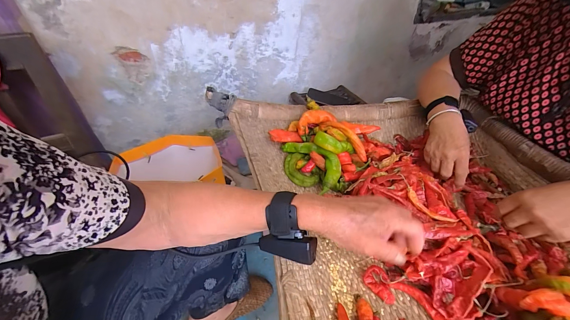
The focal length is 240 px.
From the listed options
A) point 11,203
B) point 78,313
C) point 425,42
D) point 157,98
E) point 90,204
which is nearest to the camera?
point 11,203

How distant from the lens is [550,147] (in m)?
0.47

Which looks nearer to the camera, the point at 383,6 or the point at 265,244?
the point at 265,244

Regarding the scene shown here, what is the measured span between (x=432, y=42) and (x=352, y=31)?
0.59 m

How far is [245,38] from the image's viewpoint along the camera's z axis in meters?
0.76

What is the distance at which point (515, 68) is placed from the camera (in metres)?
0.50

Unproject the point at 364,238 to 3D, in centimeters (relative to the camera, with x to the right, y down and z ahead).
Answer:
(8.5, 8.5, 25.9)

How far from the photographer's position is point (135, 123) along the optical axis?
2.404ft

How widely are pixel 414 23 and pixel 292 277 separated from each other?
45.96 inches

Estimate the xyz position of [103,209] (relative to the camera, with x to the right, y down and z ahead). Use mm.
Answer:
(-163, 44, 217)

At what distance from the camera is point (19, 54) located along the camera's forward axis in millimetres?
447

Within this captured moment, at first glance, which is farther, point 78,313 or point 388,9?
point 388,9

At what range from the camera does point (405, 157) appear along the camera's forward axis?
20.99 inches

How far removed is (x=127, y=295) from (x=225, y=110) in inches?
14.35

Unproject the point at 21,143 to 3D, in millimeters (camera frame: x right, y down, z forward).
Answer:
(-188, -12, 173)

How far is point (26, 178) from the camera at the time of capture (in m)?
0.17

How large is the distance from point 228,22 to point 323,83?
1.470 feet

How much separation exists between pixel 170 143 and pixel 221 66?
29.2 centimetres

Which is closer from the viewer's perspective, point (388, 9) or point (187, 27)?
point (187, 27)

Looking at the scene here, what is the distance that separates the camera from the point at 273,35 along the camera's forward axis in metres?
0.78

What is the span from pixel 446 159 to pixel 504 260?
185 millimetres

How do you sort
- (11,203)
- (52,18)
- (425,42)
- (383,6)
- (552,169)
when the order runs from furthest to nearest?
(425,42), (383,6), (52,18), (552,169), (11,203)

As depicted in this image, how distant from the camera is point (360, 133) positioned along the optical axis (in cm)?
53.7
